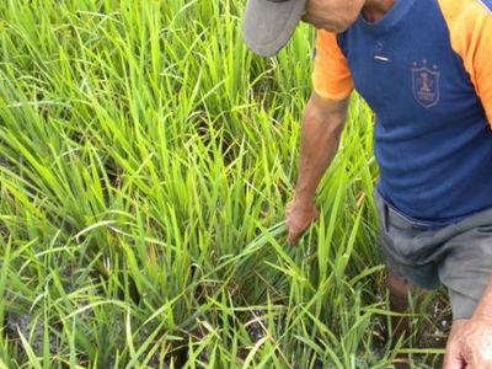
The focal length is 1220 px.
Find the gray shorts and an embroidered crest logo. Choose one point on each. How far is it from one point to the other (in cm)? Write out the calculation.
Gray shorts: pixel (447, 256), depth ≈ 279.5 cm
Embroidered crest logo: pixel (426, 84), depth ≈ 242.6 cm
Difference across the image ≈ 37.4 cm
Depth difference = 279.5 - 242.6 = 36.9 cm
Straight-line distance = √(difference across the image² + depth difference²) = √(37.4² + 36.9²) = 52.5 cm
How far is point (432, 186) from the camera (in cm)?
270.6
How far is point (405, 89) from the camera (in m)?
2.470
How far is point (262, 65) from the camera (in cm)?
370.2
